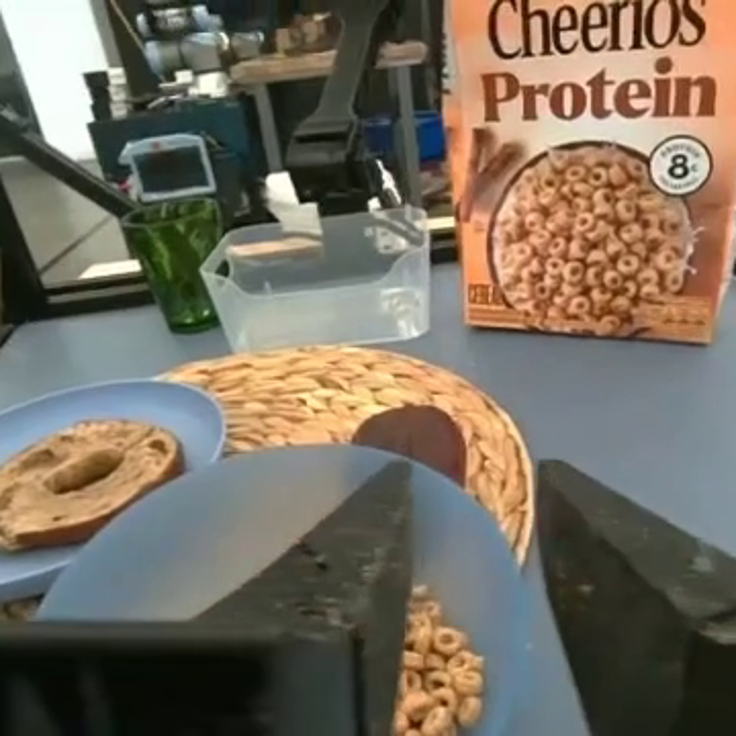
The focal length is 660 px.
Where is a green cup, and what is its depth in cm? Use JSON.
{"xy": [170, 227], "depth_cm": 57.6}
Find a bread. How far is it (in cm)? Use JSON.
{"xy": [74, 479], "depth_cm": 38.7}
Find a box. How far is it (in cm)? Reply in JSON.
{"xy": [602, 84], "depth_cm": 45.1}
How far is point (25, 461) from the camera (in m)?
0.39
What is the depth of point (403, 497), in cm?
9.0
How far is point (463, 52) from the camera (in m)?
0.48
